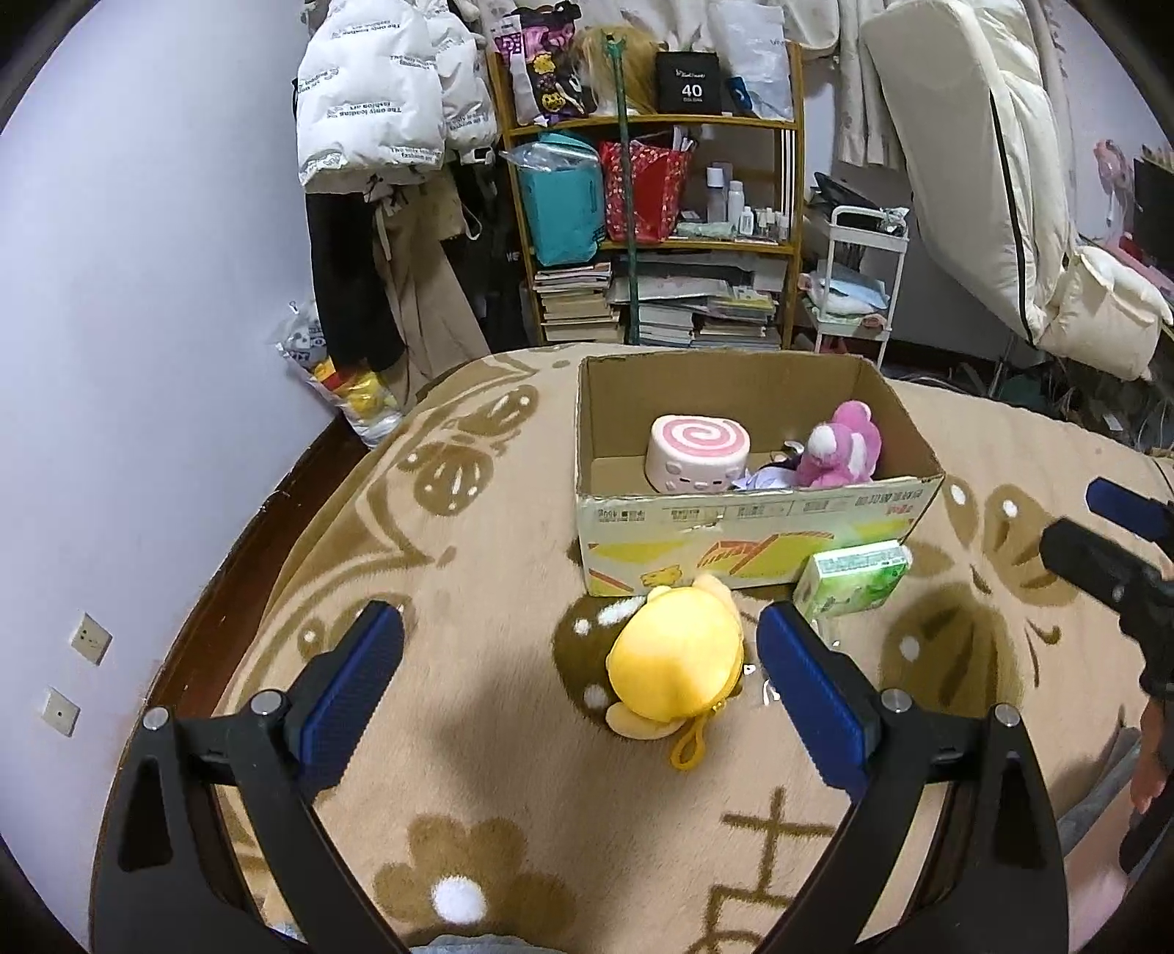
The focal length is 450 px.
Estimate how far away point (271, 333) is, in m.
0.921
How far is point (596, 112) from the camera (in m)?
0.811
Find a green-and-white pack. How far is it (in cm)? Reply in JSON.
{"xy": [853, 577], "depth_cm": 25.2}
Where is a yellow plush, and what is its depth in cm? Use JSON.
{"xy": [674, 664], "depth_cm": 24.7}
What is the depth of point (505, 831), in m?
0.205
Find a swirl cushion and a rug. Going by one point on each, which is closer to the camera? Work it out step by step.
Swirl cushion: at (695, 455), depth ≈ 32.9 cm
Rug: at (486, 806), depth ≈ 21.7 cm
Compare the depths: 21.7 < 32.9
Closer to the camera: rug
